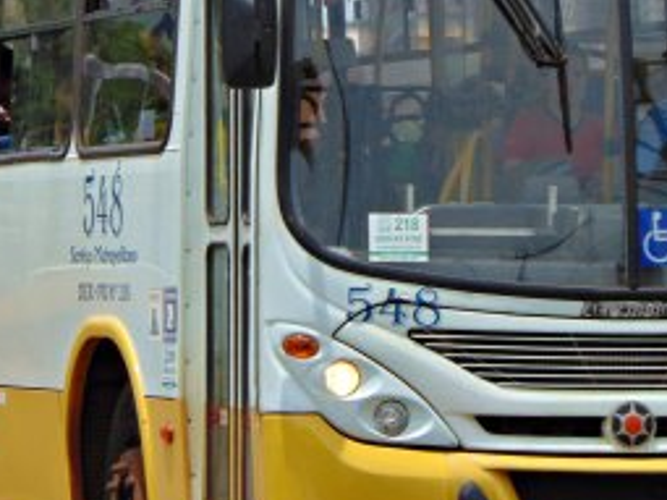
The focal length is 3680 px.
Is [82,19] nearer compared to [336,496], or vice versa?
[336,496]

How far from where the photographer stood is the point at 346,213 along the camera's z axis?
12.5 m

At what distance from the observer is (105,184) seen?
14350 millimetres

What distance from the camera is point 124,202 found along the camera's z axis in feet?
46.4

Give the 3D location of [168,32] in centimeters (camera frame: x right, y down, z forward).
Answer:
(-62, -82, 1382)

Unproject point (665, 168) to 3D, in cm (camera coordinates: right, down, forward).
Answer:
(114, -28, 1263)

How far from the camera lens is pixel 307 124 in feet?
41.3

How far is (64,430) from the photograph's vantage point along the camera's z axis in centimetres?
1462

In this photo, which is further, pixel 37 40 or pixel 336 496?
pixel 37 40

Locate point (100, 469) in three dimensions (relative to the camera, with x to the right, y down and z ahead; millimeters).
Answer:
(-915, 864, 14510)

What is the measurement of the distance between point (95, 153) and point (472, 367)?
2675 millimetres

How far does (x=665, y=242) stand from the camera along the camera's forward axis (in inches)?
493

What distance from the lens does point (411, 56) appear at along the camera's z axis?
12.6 meters

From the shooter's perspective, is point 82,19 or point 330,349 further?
point 82,19

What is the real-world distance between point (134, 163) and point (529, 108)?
2059mm

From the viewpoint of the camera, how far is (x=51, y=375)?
584 inches

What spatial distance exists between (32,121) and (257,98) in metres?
2.75

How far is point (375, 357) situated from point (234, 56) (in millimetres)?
1117

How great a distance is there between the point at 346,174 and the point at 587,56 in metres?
0.93

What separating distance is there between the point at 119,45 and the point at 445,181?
7.48ft

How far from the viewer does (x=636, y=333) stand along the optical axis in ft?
40.8
